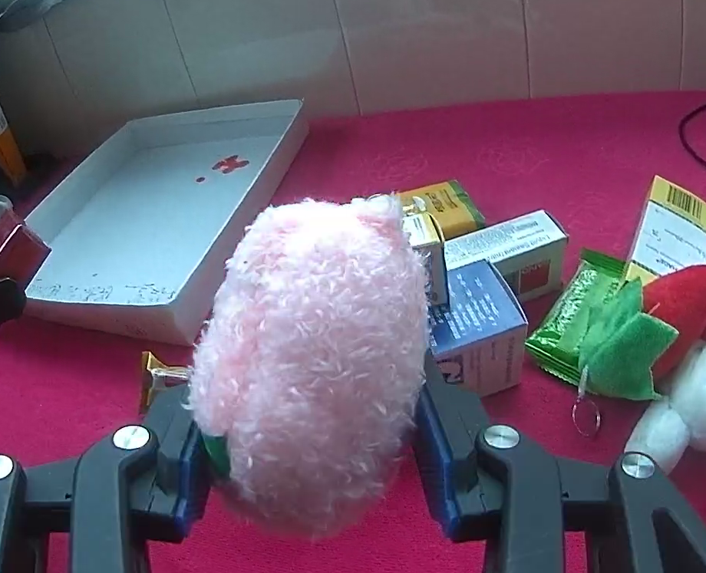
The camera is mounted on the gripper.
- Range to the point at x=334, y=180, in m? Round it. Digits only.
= 0.42
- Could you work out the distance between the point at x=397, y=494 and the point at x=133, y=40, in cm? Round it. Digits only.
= 56
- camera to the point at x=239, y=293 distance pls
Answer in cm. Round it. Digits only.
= 9
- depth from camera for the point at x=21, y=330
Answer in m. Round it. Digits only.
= 0.34
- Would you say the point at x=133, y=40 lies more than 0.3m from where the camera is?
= Yes.
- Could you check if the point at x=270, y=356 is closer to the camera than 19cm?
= Yes.
